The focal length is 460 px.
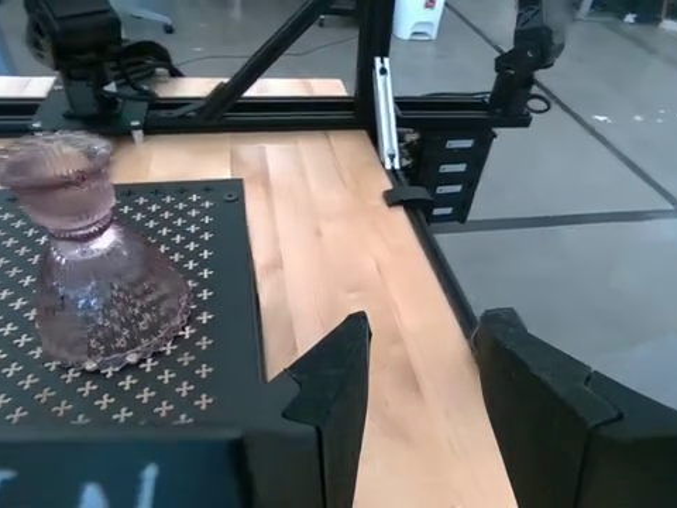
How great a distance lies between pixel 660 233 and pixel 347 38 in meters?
2.525

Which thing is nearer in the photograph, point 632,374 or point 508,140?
point 632,374

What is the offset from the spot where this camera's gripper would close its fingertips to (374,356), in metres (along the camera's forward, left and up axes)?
(0.280, -0.010, -0.067)

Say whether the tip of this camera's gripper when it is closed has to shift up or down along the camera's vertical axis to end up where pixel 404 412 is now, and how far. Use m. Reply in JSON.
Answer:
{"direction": "down", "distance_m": 0.103}

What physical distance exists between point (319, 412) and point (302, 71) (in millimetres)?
3058

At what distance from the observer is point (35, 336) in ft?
0.739

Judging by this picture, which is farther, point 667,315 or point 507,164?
point 507,164

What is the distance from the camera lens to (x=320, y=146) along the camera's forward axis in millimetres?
636

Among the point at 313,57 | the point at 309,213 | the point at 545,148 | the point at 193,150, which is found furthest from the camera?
the point at 313,57

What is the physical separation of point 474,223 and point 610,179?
90.0cm

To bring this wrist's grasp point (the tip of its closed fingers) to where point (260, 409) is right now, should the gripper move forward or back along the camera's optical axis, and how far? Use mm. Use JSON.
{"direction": "back", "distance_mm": 43}

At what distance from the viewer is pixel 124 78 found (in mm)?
645

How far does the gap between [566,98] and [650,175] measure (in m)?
0.912

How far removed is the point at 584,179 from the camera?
2149mm

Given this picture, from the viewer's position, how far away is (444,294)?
1.460 feet

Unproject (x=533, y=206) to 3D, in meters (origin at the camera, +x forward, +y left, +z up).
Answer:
(1.952, -0.867, 0.210)

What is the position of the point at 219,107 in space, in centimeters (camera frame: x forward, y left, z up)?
(62.2, 15.5, 19.3)

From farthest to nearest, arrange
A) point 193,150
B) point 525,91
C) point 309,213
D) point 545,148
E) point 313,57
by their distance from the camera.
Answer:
point 313,57 > point 545,148 > point 525,91 > point 193,150 > point 309,213

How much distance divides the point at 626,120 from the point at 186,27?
9.814 ft

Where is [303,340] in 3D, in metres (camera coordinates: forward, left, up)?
(0.395, 0.029, -0.074)

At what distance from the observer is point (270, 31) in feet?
10.952

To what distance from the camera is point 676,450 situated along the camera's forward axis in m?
0.041

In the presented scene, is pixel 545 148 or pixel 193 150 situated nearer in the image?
pixel 193 150

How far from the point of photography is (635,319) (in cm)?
149.2

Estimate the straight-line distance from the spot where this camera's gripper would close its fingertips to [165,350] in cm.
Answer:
15.5

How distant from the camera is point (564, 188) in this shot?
6.803ft

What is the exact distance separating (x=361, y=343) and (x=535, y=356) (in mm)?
32
